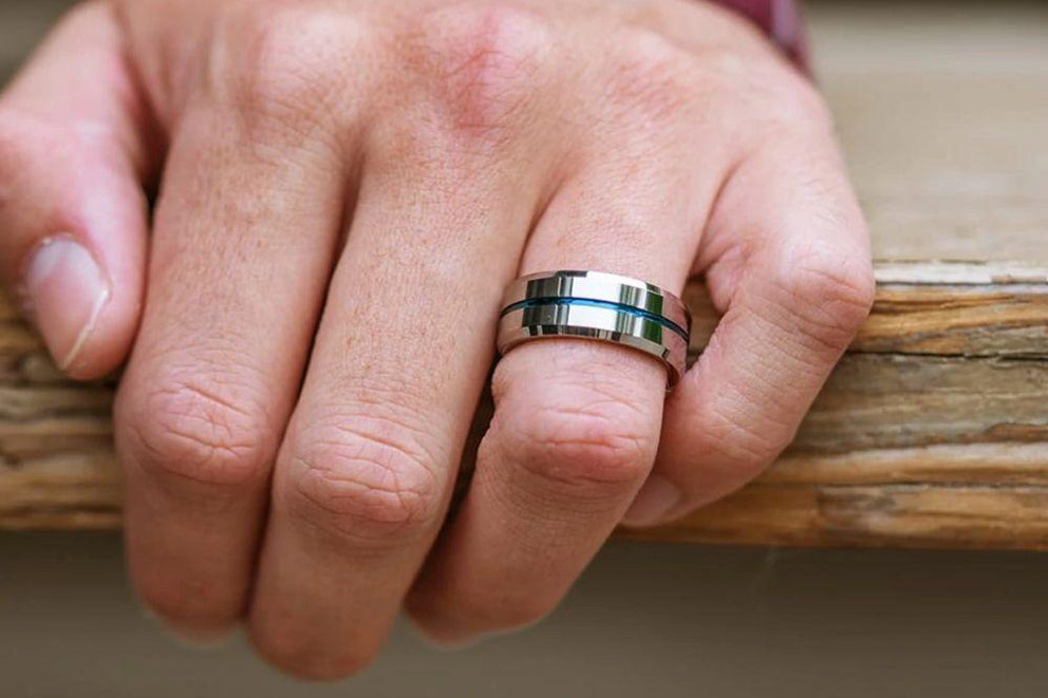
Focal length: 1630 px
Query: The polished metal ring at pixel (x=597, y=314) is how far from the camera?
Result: 19.5 cm or so.
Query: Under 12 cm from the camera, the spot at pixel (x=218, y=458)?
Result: No.
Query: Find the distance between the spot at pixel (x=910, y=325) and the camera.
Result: Around 21.0 cm.
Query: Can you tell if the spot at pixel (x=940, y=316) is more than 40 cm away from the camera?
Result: No.
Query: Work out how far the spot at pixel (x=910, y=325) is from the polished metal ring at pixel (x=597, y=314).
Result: It comes to 4.4 cm.
